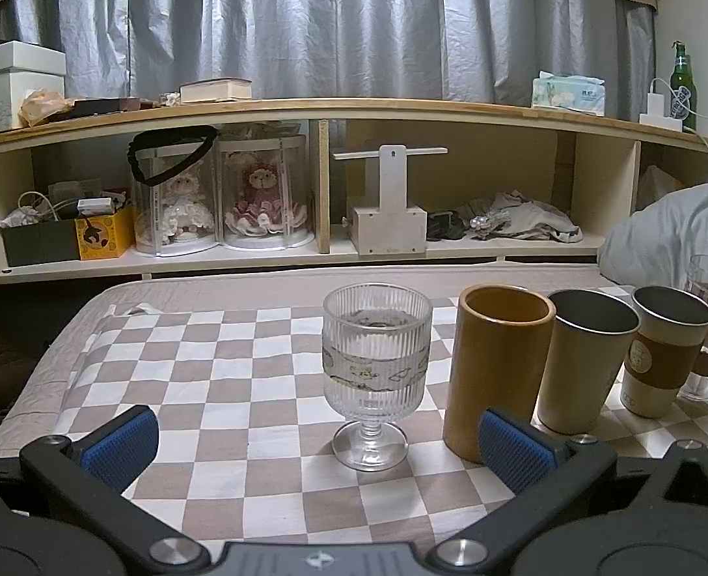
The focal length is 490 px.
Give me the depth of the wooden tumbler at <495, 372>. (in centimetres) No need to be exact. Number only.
32
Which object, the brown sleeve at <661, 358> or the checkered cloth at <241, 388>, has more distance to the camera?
checkered cloth
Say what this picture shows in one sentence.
A robot gripper faces a ribbed stemmed glass and several cups standing on a checkered cloth, with a cluttered shelf behind them.
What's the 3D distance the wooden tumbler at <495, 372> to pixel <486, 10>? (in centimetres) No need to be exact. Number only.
112
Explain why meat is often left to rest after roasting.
Resting helps the meat hold on to its juices, so less runs out when it is sliced.
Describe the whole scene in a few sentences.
Two gripper fingers with blue pads reach in from the bottom over a surface covered by a white and taupe checkered cloth. A clear stemmed glass stands near the middle, with a brown tumbler and other cups to its right. Behind them is a long shelf holding boxes, stuffed toys in clear cases and other items, with silvery grey curtains above.
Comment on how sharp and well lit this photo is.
The photo is reasonably sharp and evenly lit, though a bit soft and grainy in the background.
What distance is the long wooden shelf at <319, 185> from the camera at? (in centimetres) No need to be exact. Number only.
86
